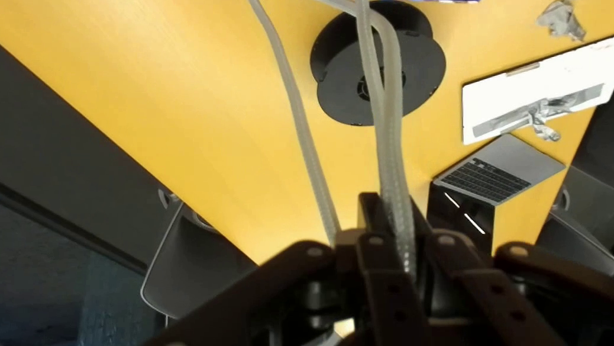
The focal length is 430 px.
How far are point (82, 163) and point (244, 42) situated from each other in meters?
1.853

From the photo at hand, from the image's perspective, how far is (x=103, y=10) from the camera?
0.559 m

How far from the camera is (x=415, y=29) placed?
0.634m

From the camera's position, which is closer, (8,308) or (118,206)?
(118,206)

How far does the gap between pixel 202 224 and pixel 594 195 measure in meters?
2.940

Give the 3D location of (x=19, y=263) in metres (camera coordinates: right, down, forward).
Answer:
(-1.755, 0.549, 2.676)

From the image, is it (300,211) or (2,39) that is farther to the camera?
(300,211)

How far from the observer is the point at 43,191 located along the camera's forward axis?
2.331 m

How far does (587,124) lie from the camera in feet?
3.321

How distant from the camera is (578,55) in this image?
2.578 feet

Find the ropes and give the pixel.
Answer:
(299,119)

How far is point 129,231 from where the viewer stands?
281.1 centimetres

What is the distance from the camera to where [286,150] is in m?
0.872

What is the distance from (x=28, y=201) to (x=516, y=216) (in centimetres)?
239.5

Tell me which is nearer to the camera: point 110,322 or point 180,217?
point 180,217

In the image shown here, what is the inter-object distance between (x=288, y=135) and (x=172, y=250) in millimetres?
494

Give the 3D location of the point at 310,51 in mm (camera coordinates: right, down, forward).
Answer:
(5, -191, 677)

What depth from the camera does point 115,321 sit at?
119.13 inches
